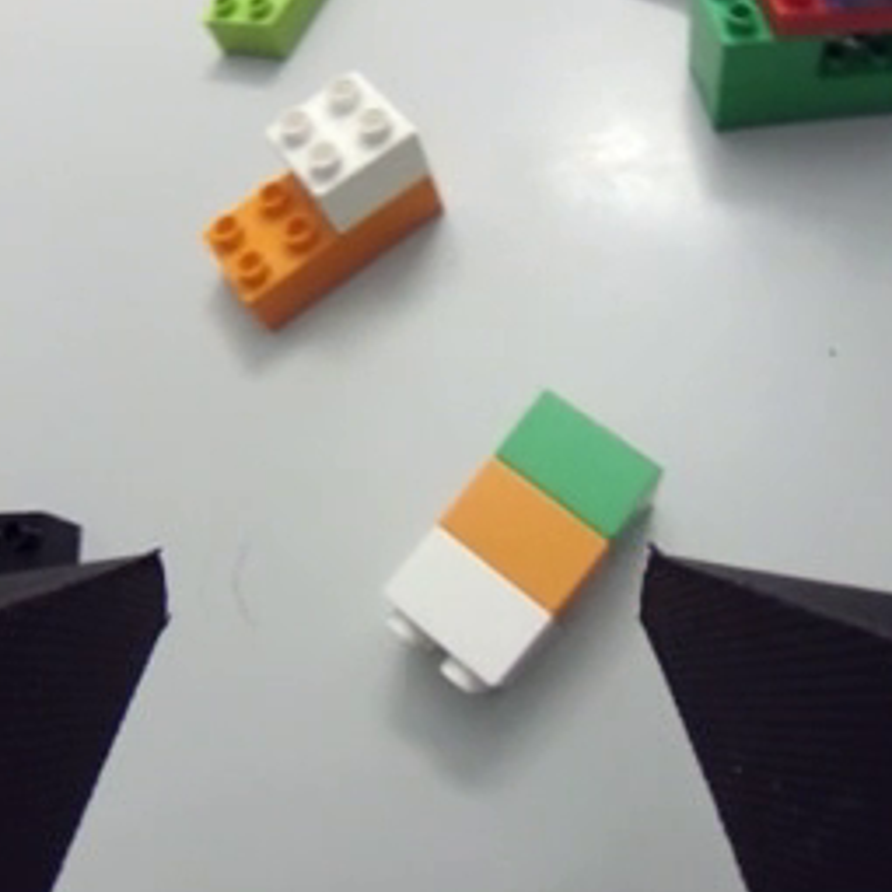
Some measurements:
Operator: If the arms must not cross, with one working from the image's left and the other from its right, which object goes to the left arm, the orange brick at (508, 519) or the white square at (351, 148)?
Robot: the white square
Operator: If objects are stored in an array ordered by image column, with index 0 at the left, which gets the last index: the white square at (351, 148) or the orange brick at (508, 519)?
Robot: the orange brick
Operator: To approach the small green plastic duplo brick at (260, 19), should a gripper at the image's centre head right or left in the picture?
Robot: left
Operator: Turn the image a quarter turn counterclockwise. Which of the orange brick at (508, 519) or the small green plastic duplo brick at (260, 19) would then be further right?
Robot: the orange brick
